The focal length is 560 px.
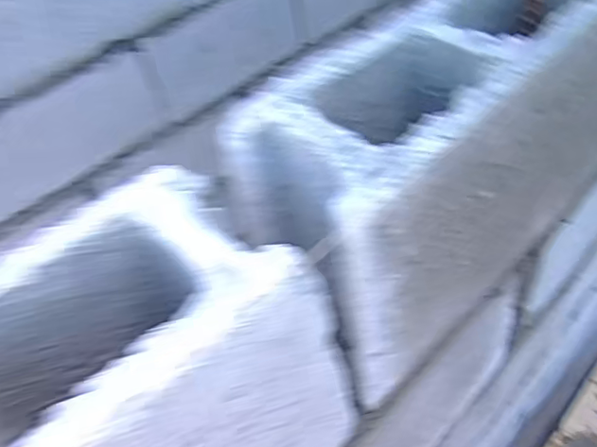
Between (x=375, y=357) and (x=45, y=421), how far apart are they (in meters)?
0.187

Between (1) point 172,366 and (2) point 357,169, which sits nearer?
(1) point 172,366

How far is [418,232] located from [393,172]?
0.157ft

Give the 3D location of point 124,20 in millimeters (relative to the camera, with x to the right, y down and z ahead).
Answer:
(-322, -392, 1156)

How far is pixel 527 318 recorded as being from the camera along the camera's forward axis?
1.953 ft

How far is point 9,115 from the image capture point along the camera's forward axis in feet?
3.581

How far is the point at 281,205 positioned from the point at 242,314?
0.345 feet

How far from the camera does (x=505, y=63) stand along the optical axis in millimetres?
286

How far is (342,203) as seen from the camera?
0.811ft

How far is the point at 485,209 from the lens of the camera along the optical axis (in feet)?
1.094

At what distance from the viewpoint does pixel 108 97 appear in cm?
117.9

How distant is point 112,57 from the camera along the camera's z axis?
1160 millimetres

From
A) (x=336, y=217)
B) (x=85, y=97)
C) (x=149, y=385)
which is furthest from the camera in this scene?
(x=85, y=97)

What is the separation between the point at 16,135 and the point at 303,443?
98.1cm

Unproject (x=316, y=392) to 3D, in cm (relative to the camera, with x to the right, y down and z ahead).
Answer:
(1.2, 8.8, 29.2)

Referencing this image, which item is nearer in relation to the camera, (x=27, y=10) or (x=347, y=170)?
(x=347, y=170)

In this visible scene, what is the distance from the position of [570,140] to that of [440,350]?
18.8 centimetres

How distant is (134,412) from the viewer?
7.86 inches

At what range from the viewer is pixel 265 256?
0.231 m

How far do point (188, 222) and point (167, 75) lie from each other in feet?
3.341

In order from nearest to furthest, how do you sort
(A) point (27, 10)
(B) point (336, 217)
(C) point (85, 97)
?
(B) point (336, 217) → (A) point (27, 10) → (C) point (85, 97)

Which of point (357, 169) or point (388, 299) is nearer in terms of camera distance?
point (357, 169)

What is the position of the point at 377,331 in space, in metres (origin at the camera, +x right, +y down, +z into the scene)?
(0.046, 0.061, 0.313)
